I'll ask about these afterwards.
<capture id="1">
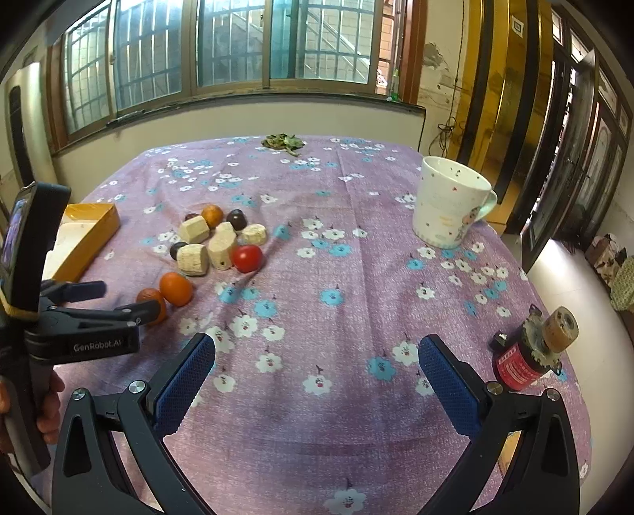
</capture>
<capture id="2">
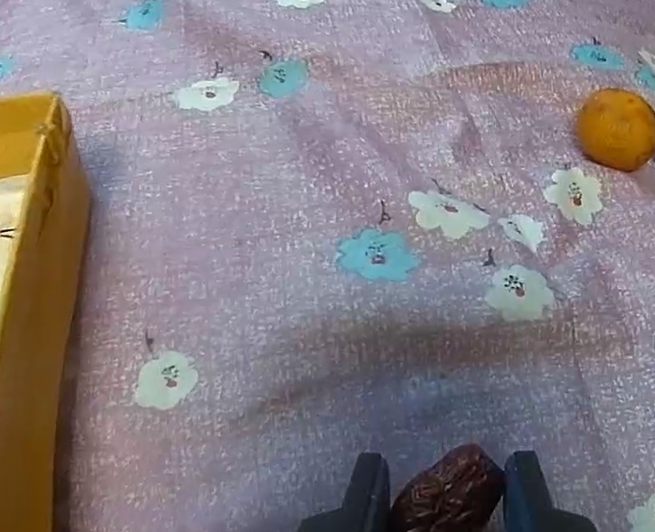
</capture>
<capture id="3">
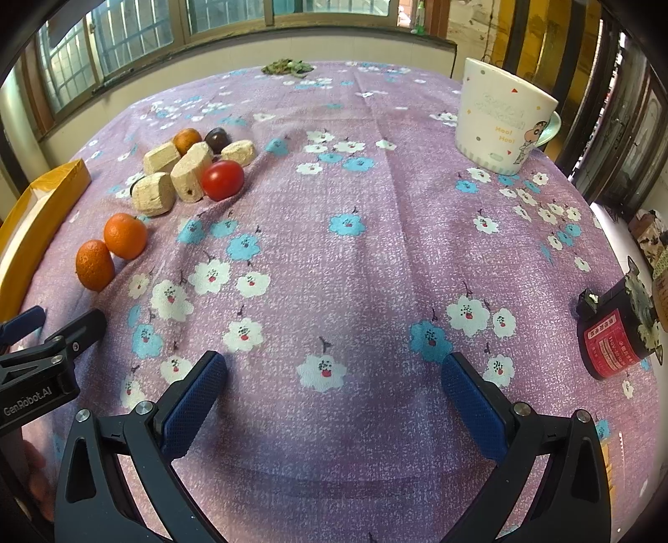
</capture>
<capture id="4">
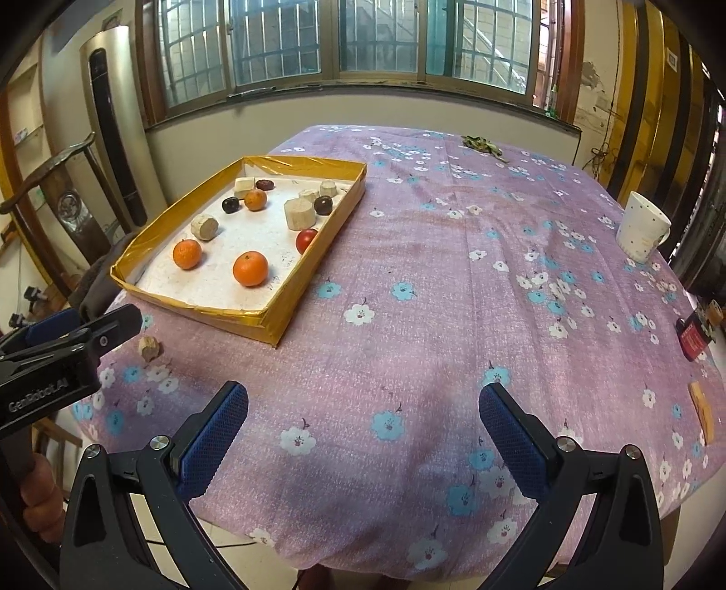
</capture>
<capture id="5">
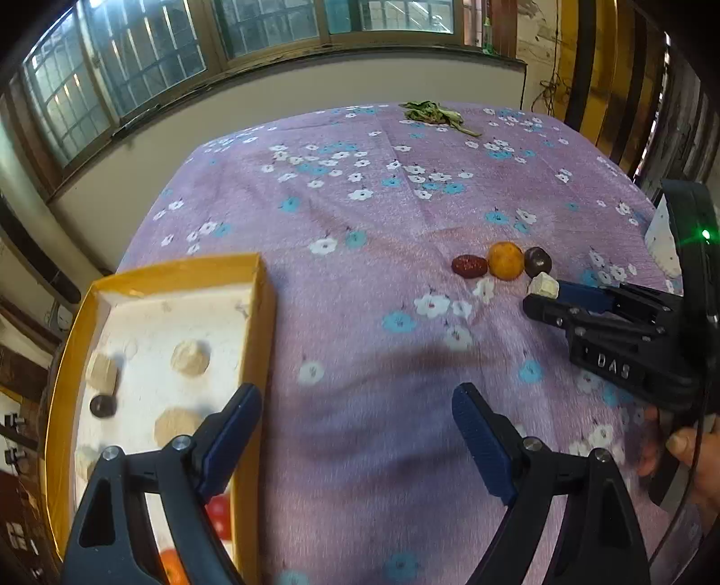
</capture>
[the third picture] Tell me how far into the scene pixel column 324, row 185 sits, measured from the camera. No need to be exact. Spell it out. one hundred seventy-eight millimetres
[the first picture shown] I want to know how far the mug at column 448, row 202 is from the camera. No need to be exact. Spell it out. two hundred fifty-two millimetres
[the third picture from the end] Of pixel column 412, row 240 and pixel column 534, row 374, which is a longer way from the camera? pixel column 412, row 240
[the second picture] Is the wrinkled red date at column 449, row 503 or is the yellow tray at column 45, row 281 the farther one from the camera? the yellow tray
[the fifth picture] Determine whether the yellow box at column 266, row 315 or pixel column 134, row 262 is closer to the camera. the yellow box at column 266, row 315
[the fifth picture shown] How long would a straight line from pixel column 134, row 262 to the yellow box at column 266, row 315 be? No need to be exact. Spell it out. two hundred fifty-nine millimetres
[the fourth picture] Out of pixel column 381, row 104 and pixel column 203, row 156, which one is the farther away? pixel column 203, row 156
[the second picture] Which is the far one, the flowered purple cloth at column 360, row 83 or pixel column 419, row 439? the flowered purple cloth at column 360, row 83
